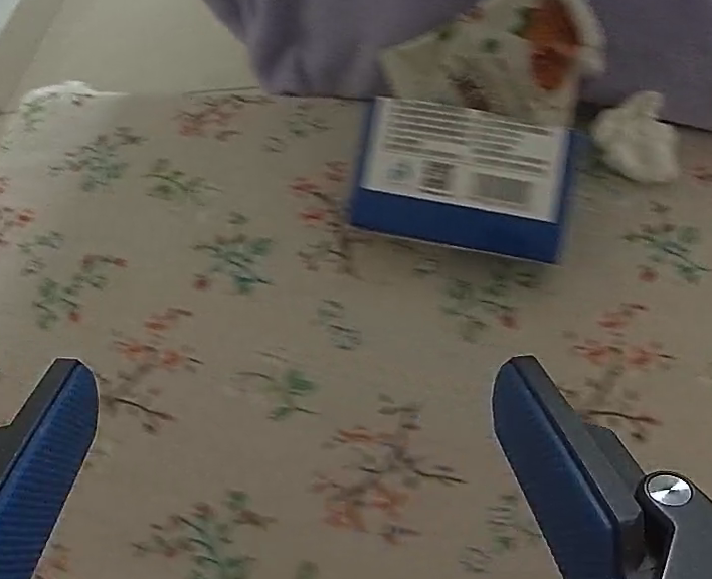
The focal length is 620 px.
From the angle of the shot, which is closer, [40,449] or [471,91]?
[40,449]

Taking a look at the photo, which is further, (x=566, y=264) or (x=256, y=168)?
(x=256, y=168)

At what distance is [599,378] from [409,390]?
78 mm

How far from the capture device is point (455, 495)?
22.8 cm

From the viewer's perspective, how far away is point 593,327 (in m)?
0.25

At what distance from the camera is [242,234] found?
0.29 meters

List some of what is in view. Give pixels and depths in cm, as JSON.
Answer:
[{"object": "crumpled white tissue", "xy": [636, 136], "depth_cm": 26.2}, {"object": "blue cardboard box", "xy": [465, 181], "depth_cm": 24.6}]

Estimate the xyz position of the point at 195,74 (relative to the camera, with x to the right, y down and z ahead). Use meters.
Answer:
(-0.224, -0.300, 0.815)

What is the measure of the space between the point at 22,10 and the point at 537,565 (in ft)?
3.48

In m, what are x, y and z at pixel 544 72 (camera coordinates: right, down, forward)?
(0.085, -0.093, 0.255)

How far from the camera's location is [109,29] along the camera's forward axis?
0.89 metres

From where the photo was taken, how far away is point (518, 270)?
26.4cm

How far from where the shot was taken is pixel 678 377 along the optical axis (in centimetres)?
23.3

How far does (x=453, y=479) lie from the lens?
0.757 ft

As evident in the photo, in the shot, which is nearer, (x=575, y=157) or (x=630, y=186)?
(x=575, y=157)

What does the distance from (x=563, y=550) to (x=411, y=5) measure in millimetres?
244

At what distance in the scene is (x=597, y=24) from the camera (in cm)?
23.8

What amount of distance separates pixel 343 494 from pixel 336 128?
7.07 inches
